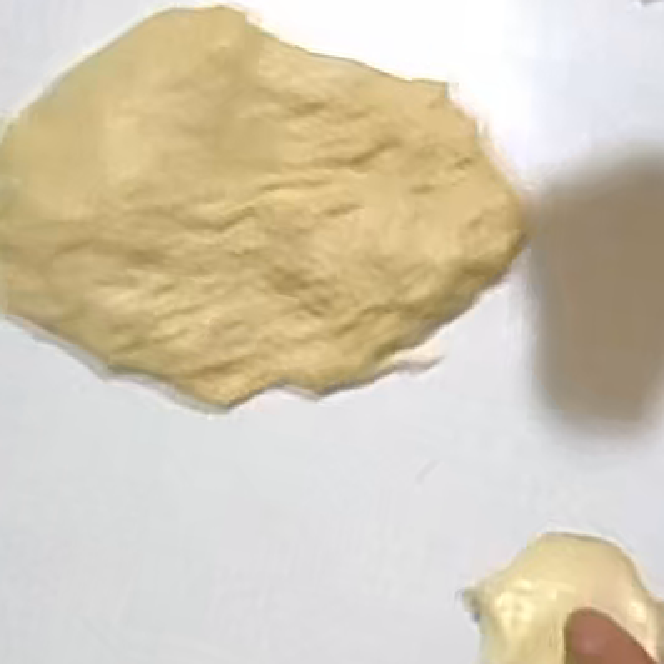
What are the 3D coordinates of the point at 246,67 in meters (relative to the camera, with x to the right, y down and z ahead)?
(-0.041, -0.124, 0.613)

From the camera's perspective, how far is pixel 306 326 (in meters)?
0.595

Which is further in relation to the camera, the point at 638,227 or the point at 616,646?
the point at 638,227

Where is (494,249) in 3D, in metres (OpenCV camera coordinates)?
(0.074, -0.038, 0.596)

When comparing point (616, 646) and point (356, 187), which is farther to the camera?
point (356, 187)

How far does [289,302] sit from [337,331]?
2.5 cm

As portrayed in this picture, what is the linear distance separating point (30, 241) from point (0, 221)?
0.019 m

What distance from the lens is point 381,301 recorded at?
59.0 centimetres

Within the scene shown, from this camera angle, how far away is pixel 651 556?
615mm

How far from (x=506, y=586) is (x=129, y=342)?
0.231 metres

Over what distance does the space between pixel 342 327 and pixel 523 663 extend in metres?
0.210

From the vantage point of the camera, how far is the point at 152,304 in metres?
0.593

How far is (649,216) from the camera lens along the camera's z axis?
0.607 m

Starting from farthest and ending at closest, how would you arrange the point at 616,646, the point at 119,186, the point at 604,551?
the point at 119,186, the point at 604,551, the point at 616,646

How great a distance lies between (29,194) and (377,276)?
0.532ft

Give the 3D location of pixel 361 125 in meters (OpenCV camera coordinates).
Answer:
(0.014, -0.096, 0.609)

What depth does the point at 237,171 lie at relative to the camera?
0.601 m

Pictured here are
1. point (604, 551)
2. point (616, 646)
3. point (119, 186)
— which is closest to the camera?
point (616, 646)

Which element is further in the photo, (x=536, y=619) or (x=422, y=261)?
(x=422, y=261)

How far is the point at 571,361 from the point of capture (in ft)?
2.031

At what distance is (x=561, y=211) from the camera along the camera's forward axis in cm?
61.3

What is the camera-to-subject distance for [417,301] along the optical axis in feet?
1.939

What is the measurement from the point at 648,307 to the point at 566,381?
0.051m
